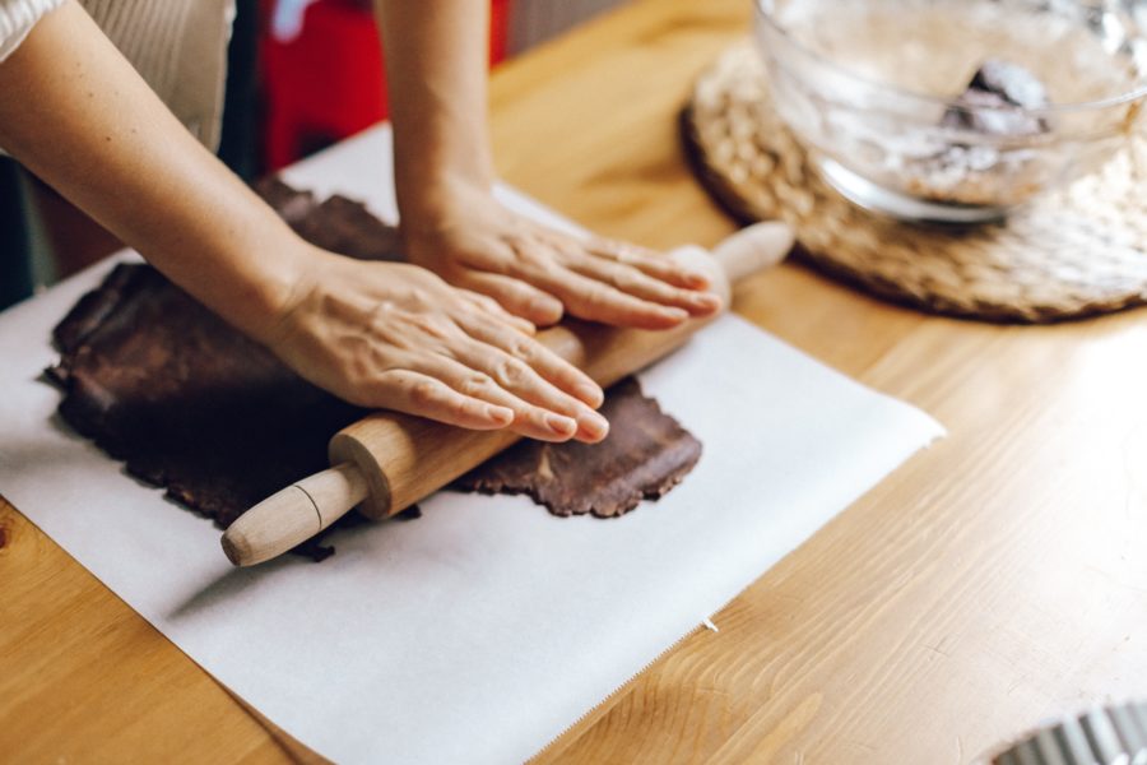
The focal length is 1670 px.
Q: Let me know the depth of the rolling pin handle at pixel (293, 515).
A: It's roughly 0.737 m from the lens.
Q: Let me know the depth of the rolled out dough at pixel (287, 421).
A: It's roughly 0.821 m from the lens.
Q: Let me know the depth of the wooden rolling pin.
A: It's roughly 0.780 m from the lens.
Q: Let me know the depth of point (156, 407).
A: It's roughly 0.826 m from the lens.
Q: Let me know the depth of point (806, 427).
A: It's roughly 0.844 m from the lens.
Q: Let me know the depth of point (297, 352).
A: It's roughly 0.814 m from the lens.
